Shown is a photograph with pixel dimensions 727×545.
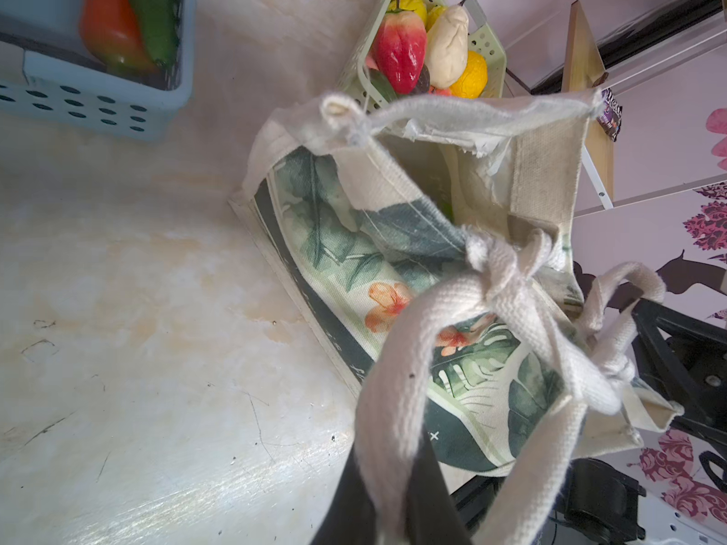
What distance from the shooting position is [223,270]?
26.6 cm

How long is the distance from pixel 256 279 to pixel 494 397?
212 millimetres

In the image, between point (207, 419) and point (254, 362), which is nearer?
point (207, 419)

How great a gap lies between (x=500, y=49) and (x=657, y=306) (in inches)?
16.95

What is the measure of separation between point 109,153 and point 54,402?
15.6 cm

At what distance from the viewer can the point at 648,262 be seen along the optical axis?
0.602m

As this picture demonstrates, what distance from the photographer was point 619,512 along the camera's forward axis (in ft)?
1.242

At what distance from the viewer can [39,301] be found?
20.4cm

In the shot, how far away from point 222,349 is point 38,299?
11.1 centimetres

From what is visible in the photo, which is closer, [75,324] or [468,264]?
[468,264]

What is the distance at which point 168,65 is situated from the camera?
188 mm

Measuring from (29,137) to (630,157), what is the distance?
0.917 m

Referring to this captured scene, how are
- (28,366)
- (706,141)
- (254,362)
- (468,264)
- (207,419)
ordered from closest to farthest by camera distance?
(468,264)
(28,366)
(207,419)
(254,362)
(706,141)

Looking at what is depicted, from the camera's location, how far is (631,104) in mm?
615

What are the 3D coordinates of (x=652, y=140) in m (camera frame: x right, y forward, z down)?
(0.615, 0.590, -0.263)

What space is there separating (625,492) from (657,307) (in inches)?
13.38

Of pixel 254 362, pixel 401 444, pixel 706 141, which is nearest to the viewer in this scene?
pixel 401 444

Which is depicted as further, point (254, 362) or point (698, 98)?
point (698, 98)

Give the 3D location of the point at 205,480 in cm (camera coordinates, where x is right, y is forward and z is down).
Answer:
(-11.8, 24.7, 14.7)

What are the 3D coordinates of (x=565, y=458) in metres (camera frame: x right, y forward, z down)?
(0.071, 0.103, 0.060)

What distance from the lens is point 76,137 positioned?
0.219 m

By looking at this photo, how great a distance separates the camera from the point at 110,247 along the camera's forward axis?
22.5 cm

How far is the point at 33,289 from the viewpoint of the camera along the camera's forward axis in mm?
203
